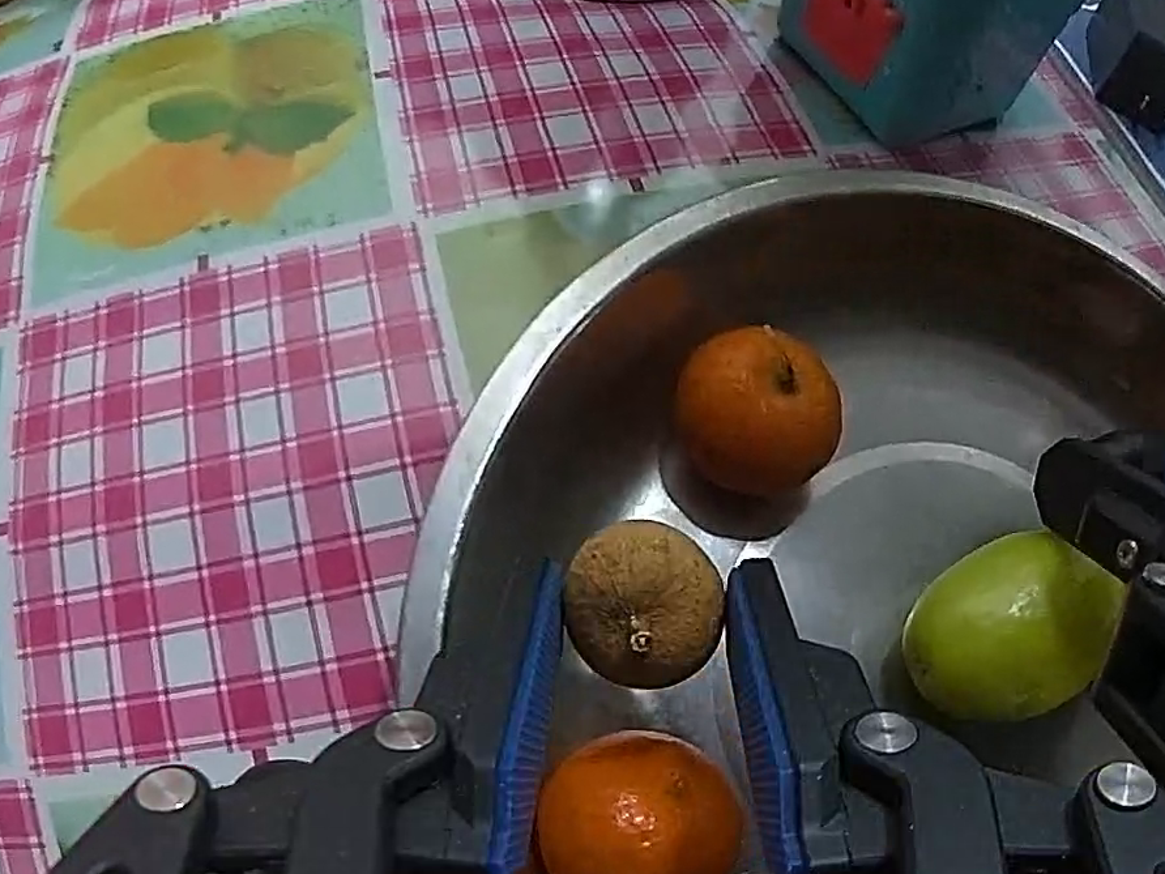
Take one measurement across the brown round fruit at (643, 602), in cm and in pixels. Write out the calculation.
True span ≈ 2.6 cm
Opposite edges: (643, 519), (643, 689)
Span in pixels = 689 - 519 = 170 px
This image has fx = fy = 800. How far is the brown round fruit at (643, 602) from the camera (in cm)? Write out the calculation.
Distance from the camera = focal length × true span / span in pixels = 800 × 2.6 / 170 = 12.2 cm
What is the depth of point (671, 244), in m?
0.17
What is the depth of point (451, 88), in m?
0.24
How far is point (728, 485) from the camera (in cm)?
17.3
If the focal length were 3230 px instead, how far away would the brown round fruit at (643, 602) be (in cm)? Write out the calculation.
Distance from the camera = focal length × true span / span in pixels = 3230 × 2.6 / 170 = 49.4 cm
